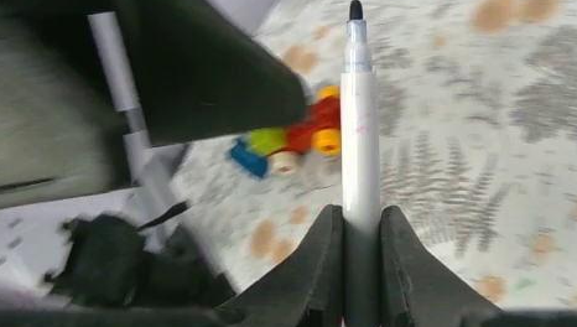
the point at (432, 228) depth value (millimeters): 381
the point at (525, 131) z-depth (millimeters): 349
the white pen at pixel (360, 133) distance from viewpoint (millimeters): 126
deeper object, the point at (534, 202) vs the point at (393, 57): point at (393, 57)
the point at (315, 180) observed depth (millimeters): 515
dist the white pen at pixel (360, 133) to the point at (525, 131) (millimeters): 266
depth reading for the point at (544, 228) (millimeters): 313
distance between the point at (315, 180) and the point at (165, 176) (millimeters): 345
